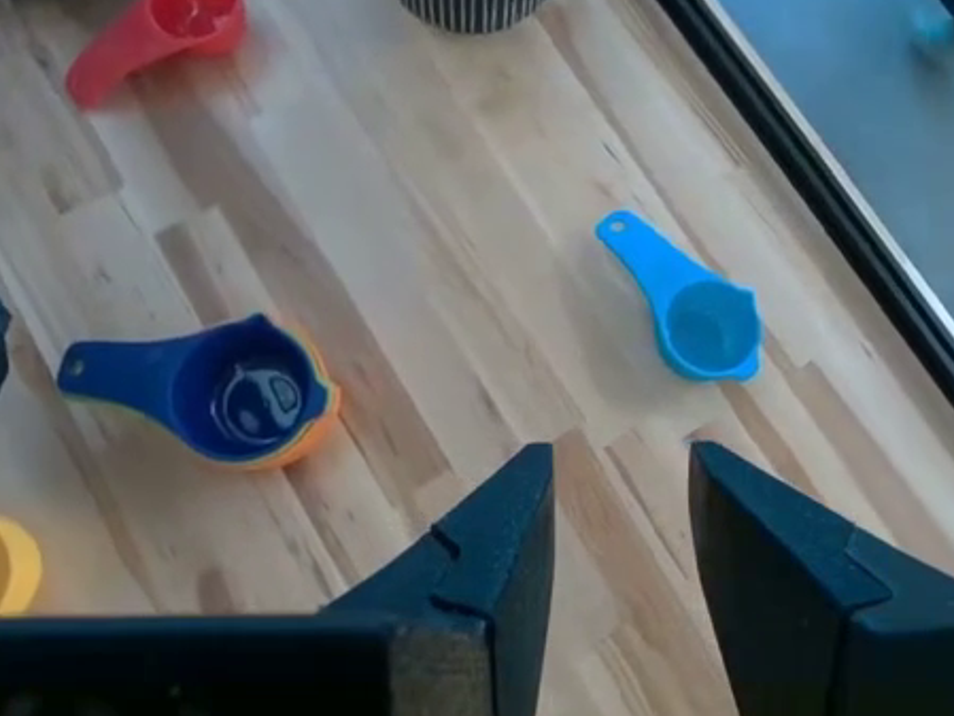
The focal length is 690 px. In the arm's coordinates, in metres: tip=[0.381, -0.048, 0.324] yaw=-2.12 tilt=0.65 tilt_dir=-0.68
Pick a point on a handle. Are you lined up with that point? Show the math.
Handle: pixel (663, 268)
Going straight down, the gripper lands at: (532, 532)
Offset right in the picture: about 0.082 m
Offset up in the picture: about 0.167 m
Picture right, in the arm's axes = (cos(yaw), sin(yaw)) = (cos(-2.12), sin(-2.12)) = (-0.522, -0.853)
Picture up, in the arm's axes = (-sin(yaw), cos(yaw)) = (0.853, -0.522)
Move = offset right * picture right + offset up * picture up = 0.082 * (-0.522, -0.853) + 0.167 * (0.853, -0.522) = (0.100, -0.157) m
Target = tip + move = (0.381, -0.048) + (0.100, -0.157) = (0.481, -0.205) m
Distance to move = sqrt(0.100^2 + (-0.157)^2) = 0.186 m
Lined up (within 0.02 m)? 0.186 >= 0.02, so no
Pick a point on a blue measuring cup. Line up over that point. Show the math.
Blue measuring cup: pixel (706, 317)
Going straight down, the gripper lands at: (532, 532)
Offset right in the picture: about 0.113 m
Offset up in the picture: about 0.139 m
Picture right, in the arm's axes = (cos(yaw), sin(yaw)) = (cos(-2.12), sin(-2.12)) = (-0.522, -0.853)
Picture up, in the arm's axes = (-sin(yaw), cos(yaw)) = (0.853, -0.522)
Move = offset right * picture right + offset up * picture up = 0.113 * (-0.522, -0.853) + 0.139 * (0.853, -0.522) = (0.060, -0.169) m
Target = tip + move = (0.381, -0.048) + (0.060, -0.169) = (0.441, -0.217) m
Distance to move = sqrt(0.060^2 + (-0.169)^2) = 0.179 m
Lined up before the move (within 0.02 m)? 0.179 >= 0.02, so no
